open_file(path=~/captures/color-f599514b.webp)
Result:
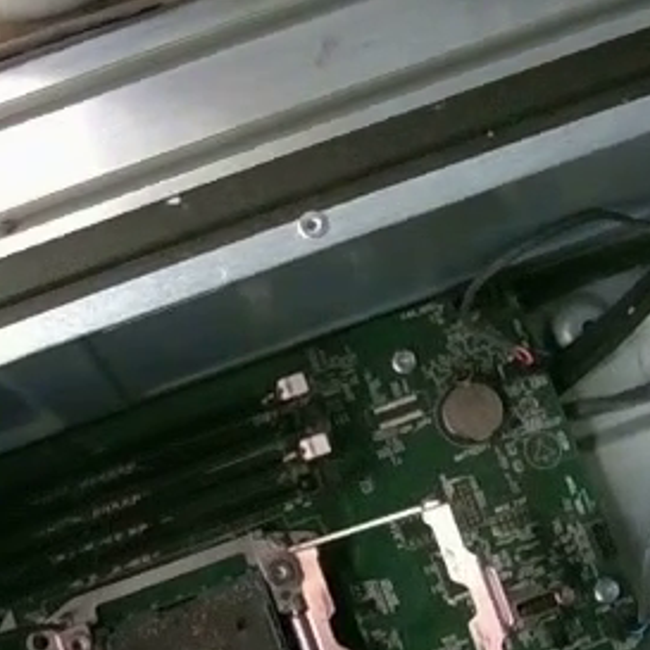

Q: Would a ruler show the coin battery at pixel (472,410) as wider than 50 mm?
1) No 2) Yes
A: 1
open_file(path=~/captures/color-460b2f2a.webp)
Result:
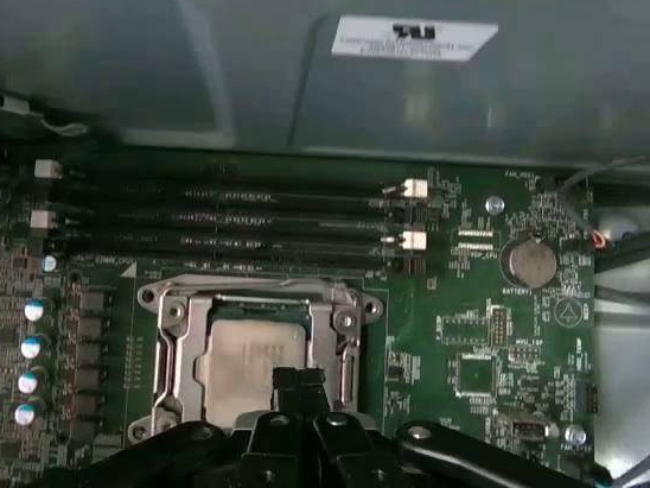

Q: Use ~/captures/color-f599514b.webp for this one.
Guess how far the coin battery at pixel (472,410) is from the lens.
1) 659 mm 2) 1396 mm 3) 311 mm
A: 3
